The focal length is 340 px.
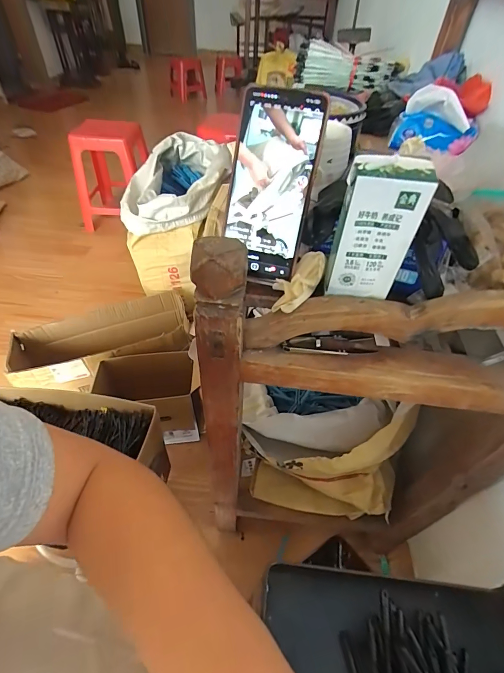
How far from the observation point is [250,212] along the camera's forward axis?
326 mm

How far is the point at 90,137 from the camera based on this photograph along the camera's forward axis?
164.3 cm

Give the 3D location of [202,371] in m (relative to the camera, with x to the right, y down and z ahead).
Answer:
(-0.055, 0.039, 0.377)

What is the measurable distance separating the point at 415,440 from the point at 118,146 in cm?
170.7

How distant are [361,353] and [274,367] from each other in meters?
0.095

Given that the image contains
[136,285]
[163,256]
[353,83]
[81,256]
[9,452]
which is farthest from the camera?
[81,256]

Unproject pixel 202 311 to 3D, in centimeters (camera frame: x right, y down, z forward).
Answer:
(-4.4, -2.3, 30.6)

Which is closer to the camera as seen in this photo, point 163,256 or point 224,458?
point 224,458

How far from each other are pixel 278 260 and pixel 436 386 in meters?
0.201

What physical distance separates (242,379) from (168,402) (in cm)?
50.5

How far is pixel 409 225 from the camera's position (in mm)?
253

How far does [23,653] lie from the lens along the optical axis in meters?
0.263

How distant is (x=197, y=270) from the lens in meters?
0.270

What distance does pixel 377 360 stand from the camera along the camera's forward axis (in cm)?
35.2

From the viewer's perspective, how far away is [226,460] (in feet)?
1.730

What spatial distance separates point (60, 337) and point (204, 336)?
35.56 inches

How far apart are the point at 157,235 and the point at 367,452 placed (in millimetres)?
827

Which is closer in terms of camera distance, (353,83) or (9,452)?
(9,452)

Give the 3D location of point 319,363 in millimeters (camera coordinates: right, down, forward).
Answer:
(69, 28, 347)

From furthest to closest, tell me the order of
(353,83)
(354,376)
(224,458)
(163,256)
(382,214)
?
(353,83), (163,256), (224,458), (354,376), (382,214)

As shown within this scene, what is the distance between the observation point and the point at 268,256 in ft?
1.090

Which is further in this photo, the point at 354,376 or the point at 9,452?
the point at 354,376

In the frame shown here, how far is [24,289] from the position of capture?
1.514 meters
